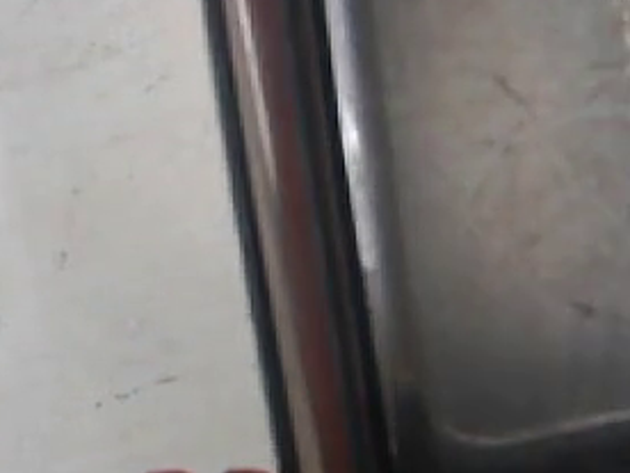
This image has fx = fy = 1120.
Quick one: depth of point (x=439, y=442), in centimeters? approx. 18.5 centimeters
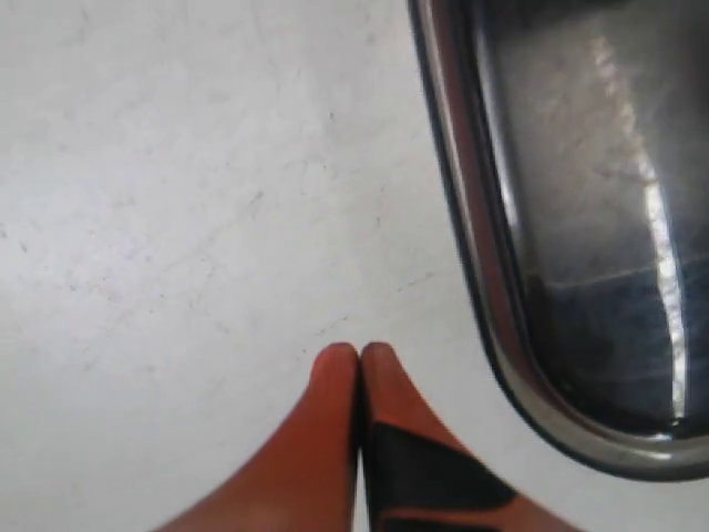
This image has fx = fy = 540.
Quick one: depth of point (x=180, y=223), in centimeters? approx. 19.9 centimeters
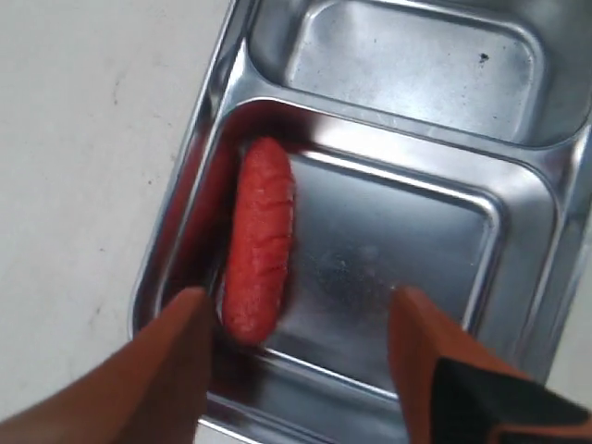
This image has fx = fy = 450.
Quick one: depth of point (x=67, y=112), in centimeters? approx. 25.9 centimeters
